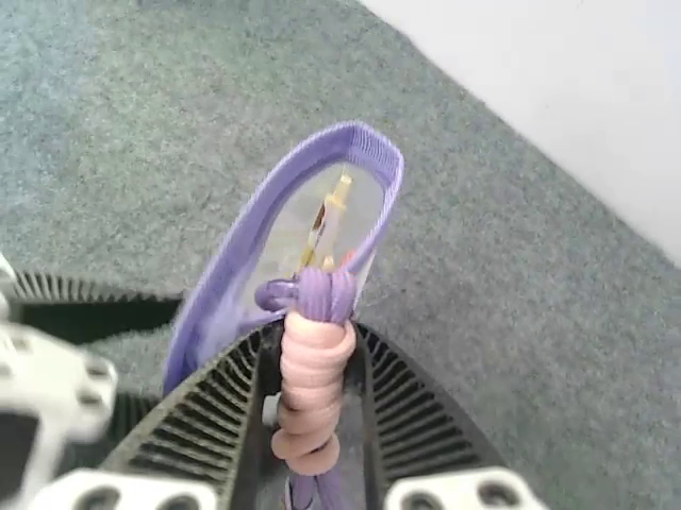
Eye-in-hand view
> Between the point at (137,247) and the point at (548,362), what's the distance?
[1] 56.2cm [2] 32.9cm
[2]
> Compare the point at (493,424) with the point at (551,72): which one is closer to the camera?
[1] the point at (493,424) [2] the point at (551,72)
[1]
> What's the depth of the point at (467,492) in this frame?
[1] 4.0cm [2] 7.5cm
[2]
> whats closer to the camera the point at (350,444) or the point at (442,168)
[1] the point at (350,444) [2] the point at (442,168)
[1]
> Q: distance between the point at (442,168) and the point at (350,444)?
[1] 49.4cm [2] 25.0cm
[2]
